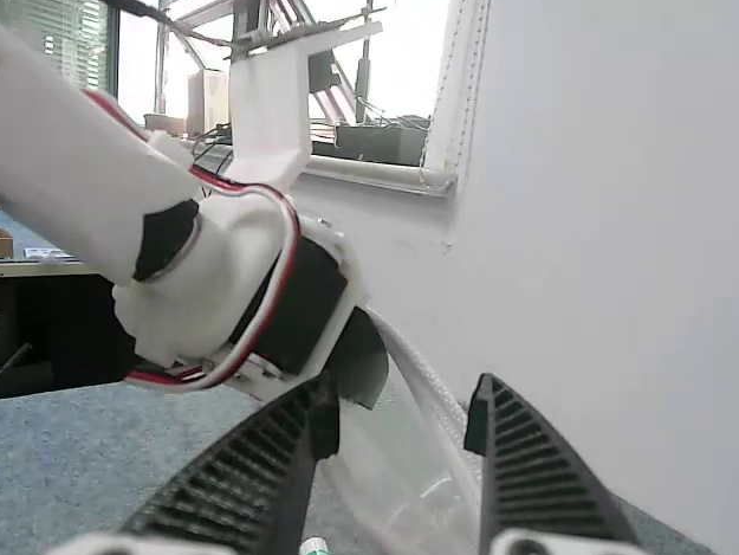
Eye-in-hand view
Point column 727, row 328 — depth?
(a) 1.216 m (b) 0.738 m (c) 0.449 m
c
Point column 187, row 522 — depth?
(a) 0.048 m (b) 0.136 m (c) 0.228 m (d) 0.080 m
d
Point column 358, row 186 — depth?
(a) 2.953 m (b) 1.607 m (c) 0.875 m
c
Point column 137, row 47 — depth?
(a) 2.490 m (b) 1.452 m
a
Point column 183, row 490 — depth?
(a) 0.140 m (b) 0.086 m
b
